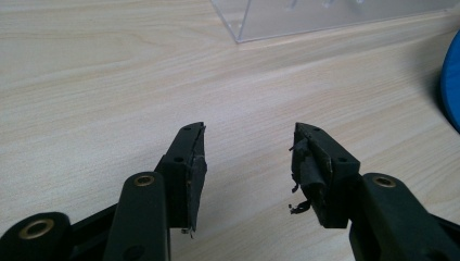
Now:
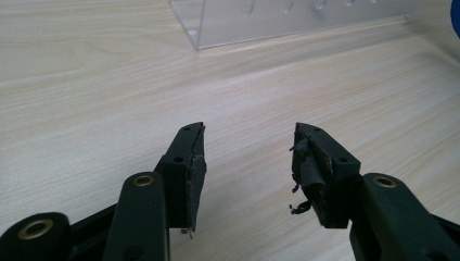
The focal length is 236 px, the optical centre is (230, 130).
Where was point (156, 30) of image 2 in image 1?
[198, 24]
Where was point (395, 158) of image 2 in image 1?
[437, 155]
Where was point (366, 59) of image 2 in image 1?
[404, 55]
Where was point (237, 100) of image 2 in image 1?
[277, 93]
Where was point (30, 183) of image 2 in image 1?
[93, 164]
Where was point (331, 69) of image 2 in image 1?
[369, 64]
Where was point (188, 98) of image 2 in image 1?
[231, 90]
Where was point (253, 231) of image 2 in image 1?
[298, 219]
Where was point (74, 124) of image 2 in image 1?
[128, 111]
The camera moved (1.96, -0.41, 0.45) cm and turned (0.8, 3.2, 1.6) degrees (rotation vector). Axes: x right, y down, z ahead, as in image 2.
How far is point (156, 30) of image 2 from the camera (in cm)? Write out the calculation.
Match in image 1: (198, 24)
Lens distortion: small
Corrected for the turn = (198, 24) rotated by (-0.8, -3.2, -1.6) degrees = (182, 28)
Disparity in x = 182 − 156 = 26 px
Pixels from centre = 182 − 230 = -48 px
Depth = (focal length × move right − pixels from centre × move ahead) ÷ disparity = (236 × 1.96 − (-48) × 0.45) ÷ 26 = (462.56 − (-21.6)) ÷ 26 = 484.16 ÷ 26 = 18.6 cm
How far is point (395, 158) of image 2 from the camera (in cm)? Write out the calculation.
Match in image 1: (437, 155)
Lens distortion: small
Corrected for the turn = (437, 155) rotated by (-0.8, -3.2, -1.6) degrees = (416, 152)
Disparity in x = 416 − 395 = 21 px
Pixels from centre = 416 − 230 = 186 px
Depth = (focal length × move right − pixels from centre × move ahead) ÷ disparity = (236 × 1.96 − 186 × 0.45) ÷ 21 = (462.56 − 83.7) ÷ 21 = 378.86 ÷ 21 = 18.0 cm
